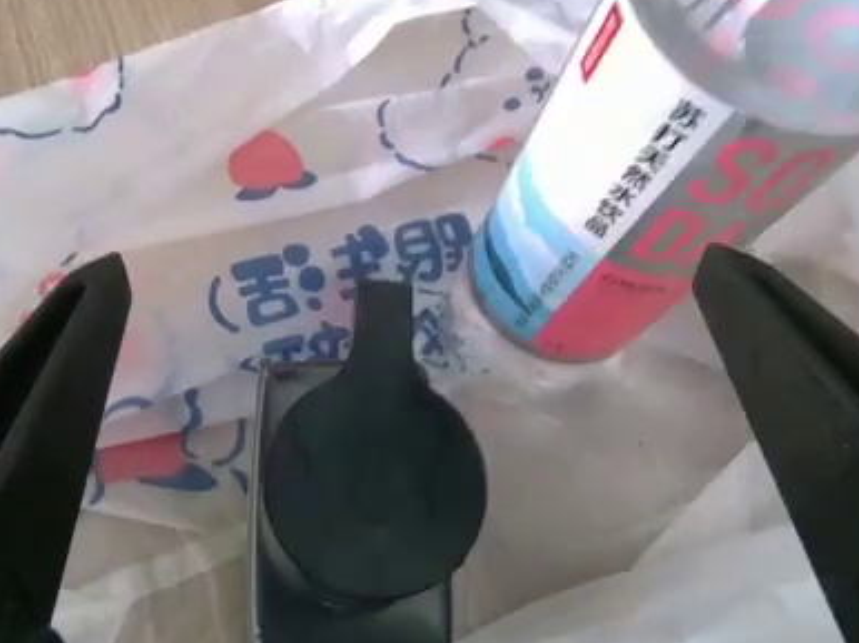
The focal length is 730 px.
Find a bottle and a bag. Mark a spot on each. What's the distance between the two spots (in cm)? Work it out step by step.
Bottle: pixel (762, 50), depth ≈ 11.6 cm
Bag: pixel (277, 154), depth ≈ 25.0 cm
Offset across the image ≈ 9.2 cm
Depth offset = 25.0 − 11.6 = 13.4 cm
Total distance = √(offset across the image² + depth offset²) = √(9.2² + 13.4²) = 16.3 cm
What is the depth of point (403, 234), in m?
0.258
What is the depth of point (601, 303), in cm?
17.9
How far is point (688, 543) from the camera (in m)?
0.178
